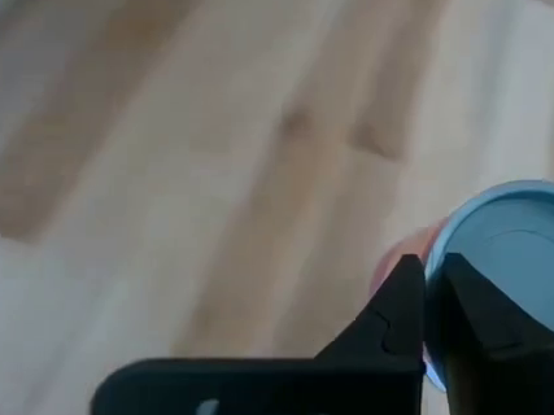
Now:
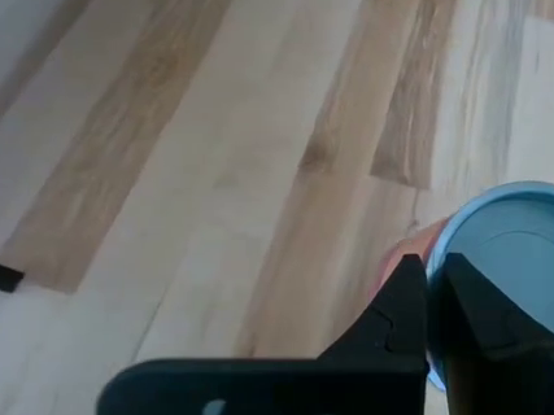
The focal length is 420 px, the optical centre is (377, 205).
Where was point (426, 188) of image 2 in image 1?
[407, 164]
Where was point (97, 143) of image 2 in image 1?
[70, 99]
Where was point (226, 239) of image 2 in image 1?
[194, 201]
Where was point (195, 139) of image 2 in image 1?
[170, 100]
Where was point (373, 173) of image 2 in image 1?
[351, 145]
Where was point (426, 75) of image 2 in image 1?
[412, 50]
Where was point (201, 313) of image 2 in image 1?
[163, 274]
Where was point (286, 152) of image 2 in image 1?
[262, 118]
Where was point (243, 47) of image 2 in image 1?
[227, 12]
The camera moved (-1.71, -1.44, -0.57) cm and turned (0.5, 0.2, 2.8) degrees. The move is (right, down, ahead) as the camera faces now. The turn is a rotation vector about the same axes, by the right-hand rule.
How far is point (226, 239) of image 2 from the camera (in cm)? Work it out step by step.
Match in image 1: (194, 201)
Lens distortion: small
With the camera's turn undone = (194, 201) rotated by (-0.5, -0.2, -2.8) degrees = (192, 214)
Shift in x = 192 - 226 = -34 px
Pixels from centre = 192 - 377 = -185 px
Depth = (focal length * move right - pixels from centre * move ahead) / shift = (420 * (-1.71) - (-185) * (-0.57)) / (-34) = (-718.2 - 105.45) / (-34) = -823.65 / (-34) = 24.2 cm
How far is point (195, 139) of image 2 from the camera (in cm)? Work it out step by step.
Match in image 1: (170, 100)
Lens distortion: small
With the camera's turn undone = (170, 100) rotated by (-0.5, -0.2, -2.8) degrees = (164, 114)
Shift in x = 164 - 195 = -31 px
Pixels from centre = 164 - 377 = -213 px
Depth = (focal length * move right - pixels from centre * move ahead) / shift = (420 * (-1.71) - (-213) * (-0.57)) / (-31) = (-718.2 - 121.41) / (-31) = -839.61 / (-31) = 27.1 cm
